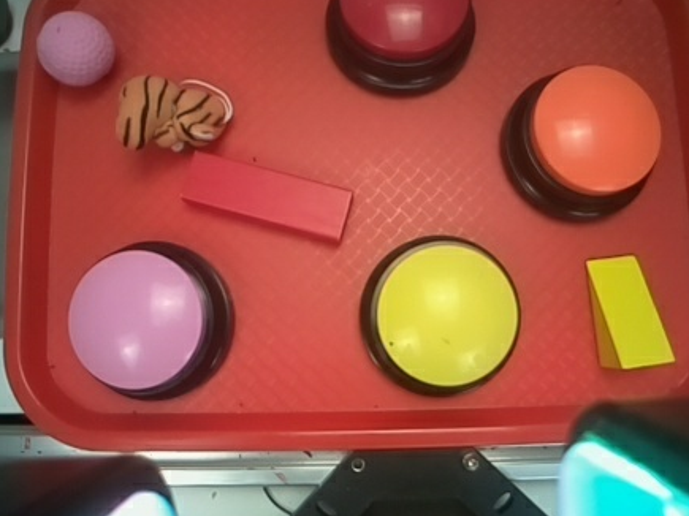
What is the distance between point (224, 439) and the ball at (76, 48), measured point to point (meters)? Between point (224, 439) and the ball at (76, 48), the distance is 0.222 metres.
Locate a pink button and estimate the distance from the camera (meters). (141, 320), 0.261 metres
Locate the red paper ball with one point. This photo doesn't show any red paper ball.
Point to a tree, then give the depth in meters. The camera can't see the tree from here.
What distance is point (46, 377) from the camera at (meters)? The estimated depth of point (46, 377) from the camera is 0.288 metres.
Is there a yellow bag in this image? Nope
